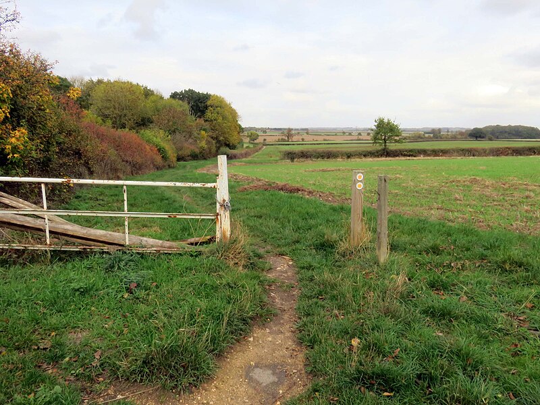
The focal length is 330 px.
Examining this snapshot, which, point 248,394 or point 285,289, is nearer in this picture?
point 248,394

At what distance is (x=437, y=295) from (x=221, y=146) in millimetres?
64857

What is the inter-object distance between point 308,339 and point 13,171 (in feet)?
31.3

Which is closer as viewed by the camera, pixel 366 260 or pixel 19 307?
pixel 19 307

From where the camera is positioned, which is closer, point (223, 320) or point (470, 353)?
point (470, 353)

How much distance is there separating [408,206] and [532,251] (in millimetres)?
6361

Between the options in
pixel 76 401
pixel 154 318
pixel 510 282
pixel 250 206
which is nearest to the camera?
pixel 76 401

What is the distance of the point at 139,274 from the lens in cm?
464

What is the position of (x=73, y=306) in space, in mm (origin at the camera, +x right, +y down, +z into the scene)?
(-2297, 1214, 3914)

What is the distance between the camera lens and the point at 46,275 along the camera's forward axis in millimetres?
4621

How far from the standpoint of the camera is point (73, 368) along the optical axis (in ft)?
9.82

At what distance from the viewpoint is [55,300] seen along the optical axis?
3.98m

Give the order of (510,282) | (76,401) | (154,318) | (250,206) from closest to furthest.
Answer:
(76,401)
(154,318)
(510,282)
(250,206)

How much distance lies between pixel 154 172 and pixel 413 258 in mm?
28561

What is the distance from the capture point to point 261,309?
412cm

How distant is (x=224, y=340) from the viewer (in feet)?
11.3

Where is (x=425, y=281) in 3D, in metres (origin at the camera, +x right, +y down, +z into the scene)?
(2.26, 1.14, 4.84)

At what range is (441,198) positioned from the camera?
13750mm

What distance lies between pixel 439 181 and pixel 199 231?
1841 centimetres

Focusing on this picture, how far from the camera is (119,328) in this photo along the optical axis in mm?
3506

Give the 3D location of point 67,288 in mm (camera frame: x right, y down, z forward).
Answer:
(-2532, 1074, 4172)

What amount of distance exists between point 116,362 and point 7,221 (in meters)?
3.57

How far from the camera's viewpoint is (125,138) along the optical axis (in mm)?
26969
